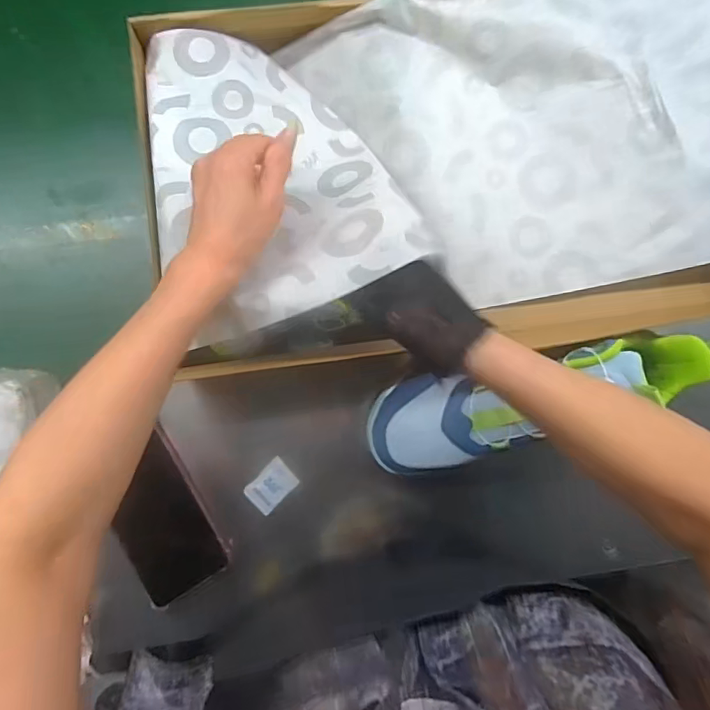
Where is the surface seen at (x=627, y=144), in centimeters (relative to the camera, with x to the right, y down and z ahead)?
(23.2, -18.2, 43.6)

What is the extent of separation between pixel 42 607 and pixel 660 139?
527mm

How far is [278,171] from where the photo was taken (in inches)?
13.91

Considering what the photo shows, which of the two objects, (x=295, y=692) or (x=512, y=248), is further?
(x=512, y=248)

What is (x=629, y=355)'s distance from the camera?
419 mm

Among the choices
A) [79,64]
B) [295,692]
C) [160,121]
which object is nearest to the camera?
[295,692]

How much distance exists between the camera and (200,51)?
1.387 ft

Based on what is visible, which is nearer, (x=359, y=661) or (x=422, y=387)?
(x=359, y=661)

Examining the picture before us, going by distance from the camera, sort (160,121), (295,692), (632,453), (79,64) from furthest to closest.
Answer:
1. (79,64)
2. (160,121)
3. (632,453)
4. (295,692)

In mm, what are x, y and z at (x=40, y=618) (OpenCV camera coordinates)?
(-142, 116, 249)

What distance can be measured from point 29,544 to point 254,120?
35.2cm

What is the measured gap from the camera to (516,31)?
41.6 cm

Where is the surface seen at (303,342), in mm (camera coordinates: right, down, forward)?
(-49, -15, 488)

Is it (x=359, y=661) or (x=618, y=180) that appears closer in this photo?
(x=359, y=661)

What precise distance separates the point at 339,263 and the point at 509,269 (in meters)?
0.168

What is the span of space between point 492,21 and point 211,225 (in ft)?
0.979

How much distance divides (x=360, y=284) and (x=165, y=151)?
0.707 feet

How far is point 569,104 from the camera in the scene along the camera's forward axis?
1.432 feet

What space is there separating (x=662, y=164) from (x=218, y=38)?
0.398 meters

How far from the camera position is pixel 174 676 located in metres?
0.280

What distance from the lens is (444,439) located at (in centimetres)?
46.8

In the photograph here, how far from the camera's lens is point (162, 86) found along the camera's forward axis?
42.2cm

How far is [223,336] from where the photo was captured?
39.3 cm
